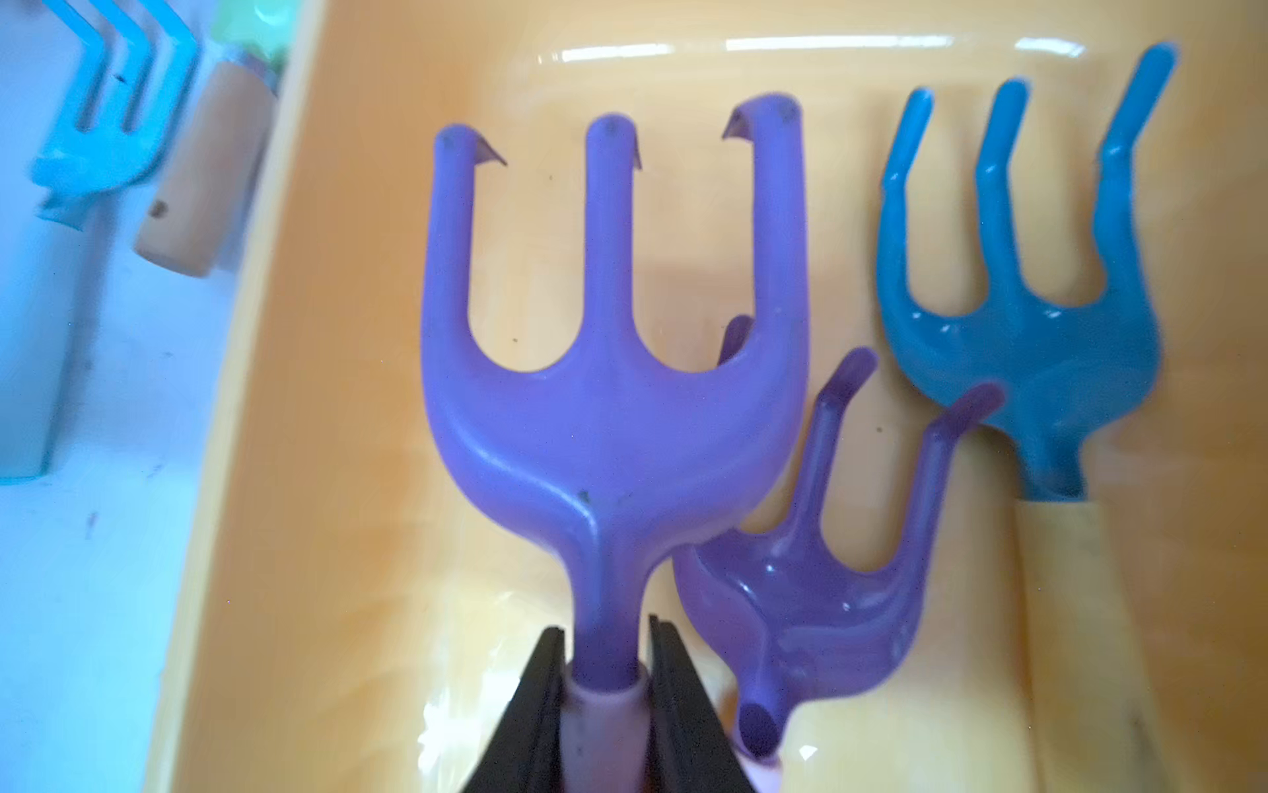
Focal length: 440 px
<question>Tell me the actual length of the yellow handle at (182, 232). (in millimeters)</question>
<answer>End to end, the yellow handle at (182, 232) spans about 88mm.</answer>
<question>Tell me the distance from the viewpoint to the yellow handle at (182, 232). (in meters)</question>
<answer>The depth of the yellow handle at (182, 232) is 0.173m.</answer>
